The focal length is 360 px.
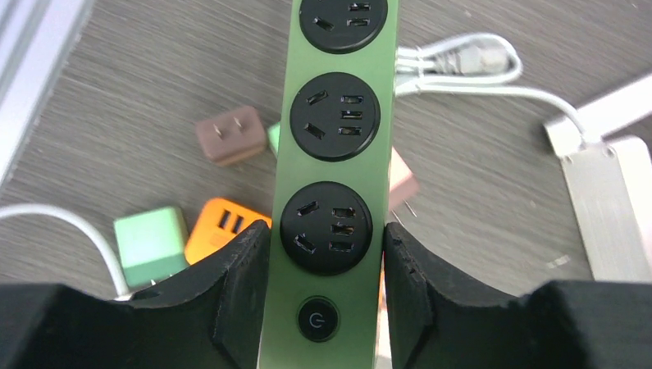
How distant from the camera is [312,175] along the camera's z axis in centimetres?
13.8

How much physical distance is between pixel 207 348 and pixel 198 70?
245 millimetres

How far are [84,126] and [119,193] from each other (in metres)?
0.054

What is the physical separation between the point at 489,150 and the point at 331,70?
0.213 metres

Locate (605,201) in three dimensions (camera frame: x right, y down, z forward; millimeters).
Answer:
(225, 14, 280)

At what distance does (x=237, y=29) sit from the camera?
27.7cm

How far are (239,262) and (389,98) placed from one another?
83 mm

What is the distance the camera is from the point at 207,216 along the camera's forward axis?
23.3 centimetres

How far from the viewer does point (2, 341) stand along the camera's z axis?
32mm

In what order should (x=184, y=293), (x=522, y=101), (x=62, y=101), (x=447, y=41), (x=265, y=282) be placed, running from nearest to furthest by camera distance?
(x=184, y=293)
(x=265, y=282)
(x=62, y=101)
(x=447, y=41)
(x=522, y=101)

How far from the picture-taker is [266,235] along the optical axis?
0.426 ft

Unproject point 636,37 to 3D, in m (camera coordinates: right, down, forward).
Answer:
(0.294, -0.139, 0.331)

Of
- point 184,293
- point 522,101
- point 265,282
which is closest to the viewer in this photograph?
point 184,293

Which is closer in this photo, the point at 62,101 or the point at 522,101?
the point at 62,101

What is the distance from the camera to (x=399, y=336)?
0.099 meters

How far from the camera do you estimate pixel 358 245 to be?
0.434ft

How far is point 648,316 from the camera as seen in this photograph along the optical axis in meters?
0.033

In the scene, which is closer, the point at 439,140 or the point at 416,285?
the point at 416,285

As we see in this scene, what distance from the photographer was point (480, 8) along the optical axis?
310 millimetres

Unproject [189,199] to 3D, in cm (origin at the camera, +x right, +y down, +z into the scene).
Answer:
(-10.0, 1.1, 26.2)

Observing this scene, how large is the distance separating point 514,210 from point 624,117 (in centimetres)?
12.4

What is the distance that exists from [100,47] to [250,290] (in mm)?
250

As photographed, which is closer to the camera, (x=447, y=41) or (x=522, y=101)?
(x=447, y=41)
